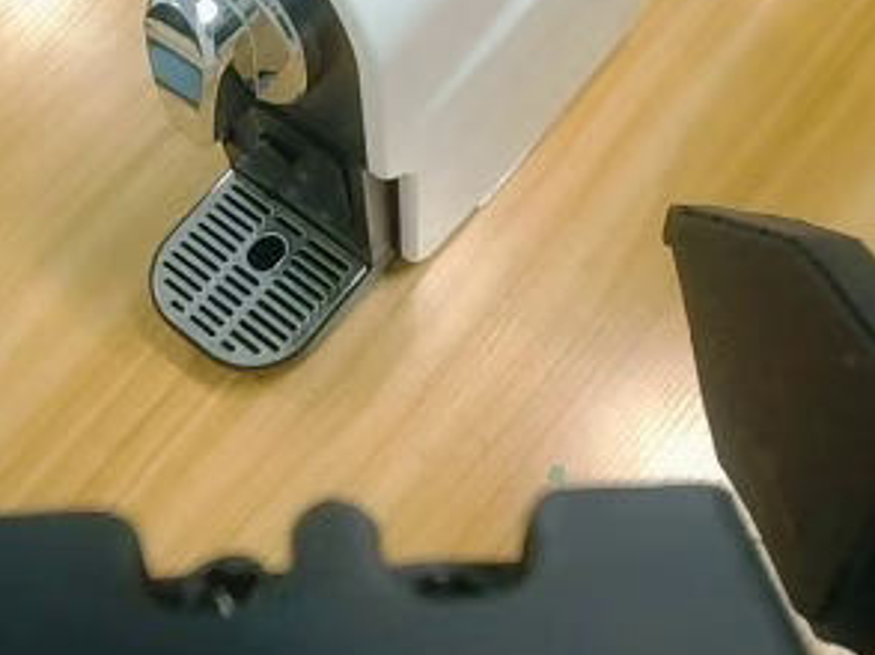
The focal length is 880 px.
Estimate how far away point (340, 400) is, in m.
0.394
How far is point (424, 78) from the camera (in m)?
0.273
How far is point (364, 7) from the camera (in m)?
0.228
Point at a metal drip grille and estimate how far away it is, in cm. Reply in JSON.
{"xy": [251, 278], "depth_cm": 39.2}
